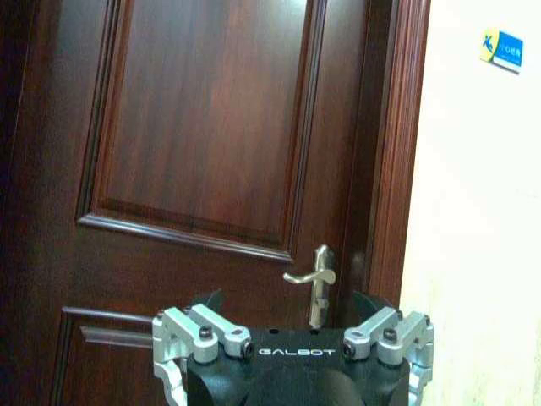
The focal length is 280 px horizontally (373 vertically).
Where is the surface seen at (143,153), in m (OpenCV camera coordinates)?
(-0.262, -0.079, 0.556)

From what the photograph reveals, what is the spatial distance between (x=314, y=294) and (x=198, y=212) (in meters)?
0.289

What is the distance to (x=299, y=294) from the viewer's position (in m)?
0.620

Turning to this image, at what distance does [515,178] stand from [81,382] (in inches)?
38.76

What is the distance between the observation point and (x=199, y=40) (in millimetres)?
579

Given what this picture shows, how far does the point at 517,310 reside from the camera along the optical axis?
0.627 meters

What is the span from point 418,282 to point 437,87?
316 millimetres

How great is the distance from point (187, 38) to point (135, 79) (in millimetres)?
122

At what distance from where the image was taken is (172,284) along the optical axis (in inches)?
22.23

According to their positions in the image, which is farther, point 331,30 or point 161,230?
point 331,30

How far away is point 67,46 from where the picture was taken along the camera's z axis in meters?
0.526

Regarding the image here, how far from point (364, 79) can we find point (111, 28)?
1.788 ft

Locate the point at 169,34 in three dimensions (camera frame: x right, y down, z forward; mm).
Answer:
(-213, -265, 566)

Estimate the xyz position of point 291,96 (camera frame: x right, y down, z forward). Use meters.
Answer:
(0.042, -0.186, 0.622)

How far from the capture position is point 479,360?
0.605m

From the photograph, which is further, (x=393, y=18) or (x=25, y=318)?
(x=393, y=18)

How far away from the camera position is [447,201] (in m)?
0.595

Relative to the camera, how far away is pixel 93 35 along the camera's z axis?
0.536 metres

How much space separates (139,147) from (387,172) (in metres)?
0.501

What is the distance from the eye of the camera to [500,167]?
0.625 m
